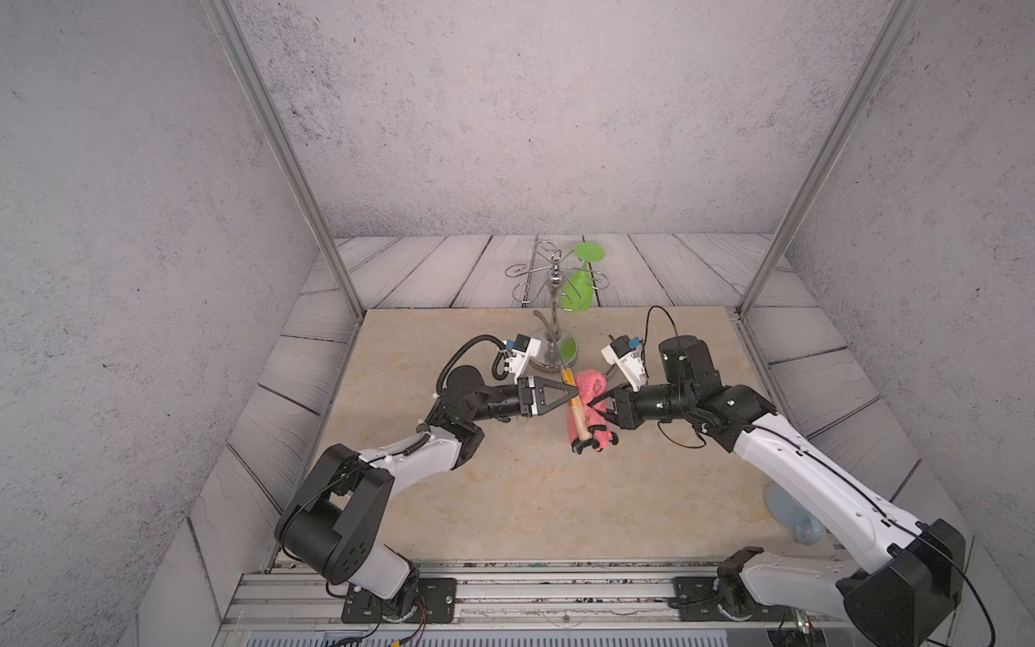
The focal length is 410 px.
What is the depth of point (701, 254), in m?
1.14
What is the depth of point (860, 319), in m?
0.84
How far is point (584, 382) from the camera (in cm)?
70.7
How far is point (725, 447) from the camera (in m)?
0.55
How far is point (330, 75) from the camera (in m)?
0.80
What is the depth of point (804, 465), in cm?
47.2
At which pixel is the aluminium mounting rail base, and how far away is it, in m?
(415, 603), 0.735 m
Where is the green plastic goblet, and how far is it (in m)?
(579, 283), 1.005 m
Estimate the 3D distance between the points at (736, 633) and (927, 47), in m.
1.06
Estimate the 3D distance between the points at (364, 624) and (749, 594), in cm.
64.7
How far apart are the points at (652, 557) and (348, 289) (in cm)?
103.6
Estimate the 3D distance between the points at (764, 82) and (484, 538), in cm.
107.4
